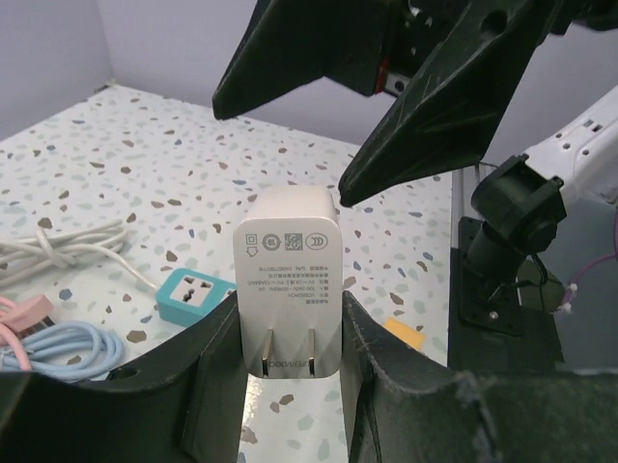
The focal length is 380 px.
Prompt: What's the depth of the spot at (195,177) in this frame (meters)?
Response: 0.577 metres.

Prompt: the depth at the spot at (491,280) (meters)?
Response: 0.460 metres.

Prompt: Depth of the spot at (574,311) from the viewer (meters)?
Response: 0.458 metres.

Prompt: Which is closer to the camera if you compare the spot at (175,40) and the spot at (37,270)?
Response: The spot at (37,270).

